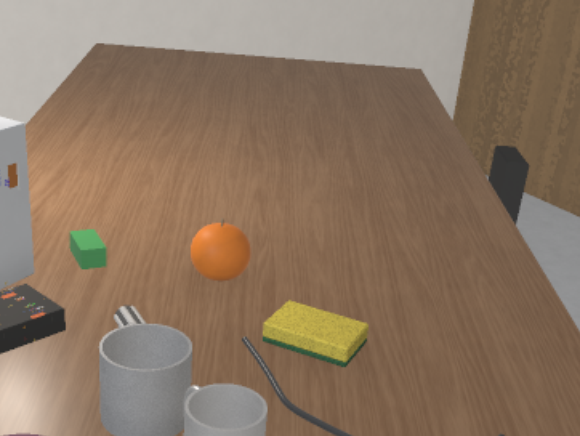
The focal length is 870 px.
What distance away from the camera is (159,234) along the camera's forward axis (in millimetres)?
1228

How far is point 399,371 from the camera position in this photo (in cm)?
94.7

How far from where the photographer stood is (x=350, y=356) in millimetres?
949

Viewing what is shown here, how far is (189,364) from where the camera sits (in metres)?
0.800

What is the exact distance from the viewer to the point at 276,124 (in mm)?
1766

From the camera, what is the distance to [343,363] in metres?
0.942

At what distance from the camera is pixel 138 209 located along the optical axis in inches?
51.44

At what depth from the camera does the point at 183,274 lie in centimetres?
111.9
